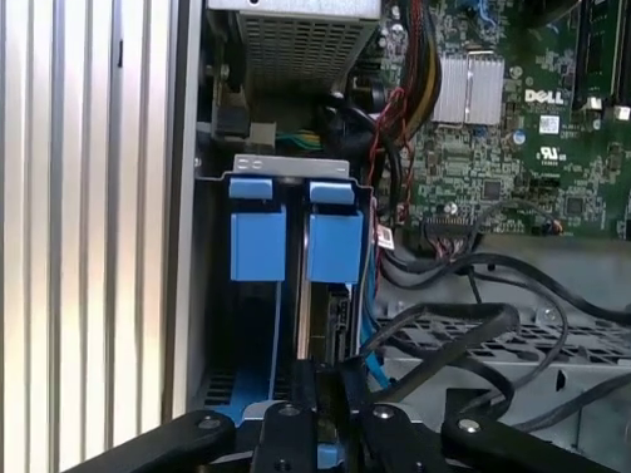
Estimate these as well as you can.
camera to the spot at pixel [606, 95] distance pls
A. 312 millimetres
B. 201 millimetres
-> A
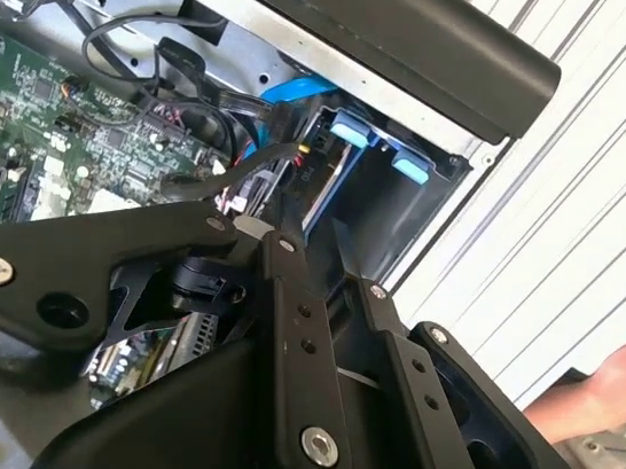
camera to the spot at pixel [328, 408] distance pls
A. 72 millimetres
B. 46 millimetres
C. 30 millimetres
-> A
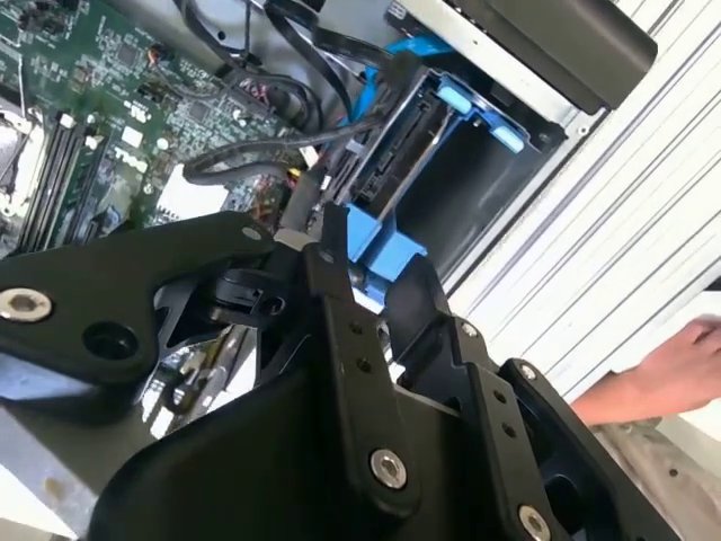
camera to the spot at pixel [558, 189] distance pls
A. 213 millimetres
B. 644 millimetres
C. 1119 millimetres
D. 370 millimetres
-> D
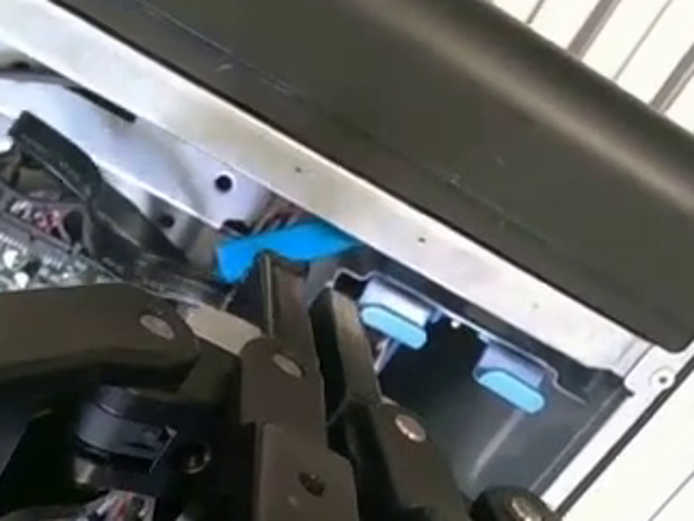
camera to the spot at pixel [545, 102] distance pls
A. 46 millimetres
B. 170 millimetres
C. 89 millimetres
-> B
